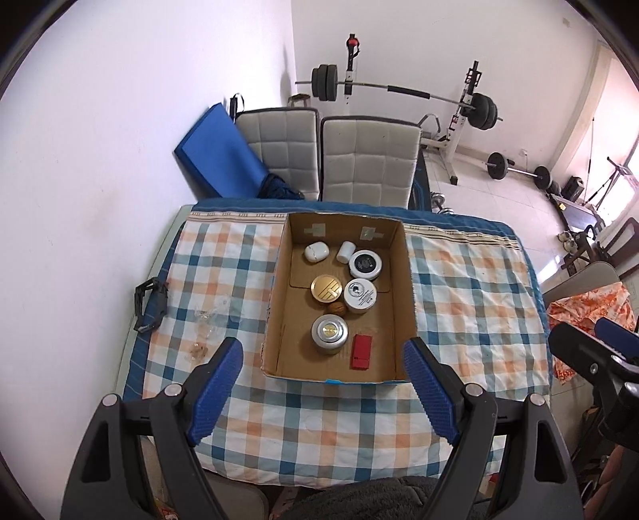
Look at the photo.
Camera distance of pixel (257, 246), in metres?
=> Around 0.626 metres
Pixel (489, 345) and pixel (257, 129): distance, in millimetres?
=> Around 1184 millimetres
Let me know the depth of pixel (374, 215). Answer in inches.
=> Around 26.4 inches
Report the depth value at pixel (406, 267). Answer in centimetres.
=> Around 47.6 centimetres
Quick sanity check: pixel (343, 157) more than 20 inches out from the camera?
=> Yes
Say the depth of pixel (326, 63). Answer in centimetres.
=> Around 158.3 centimetres
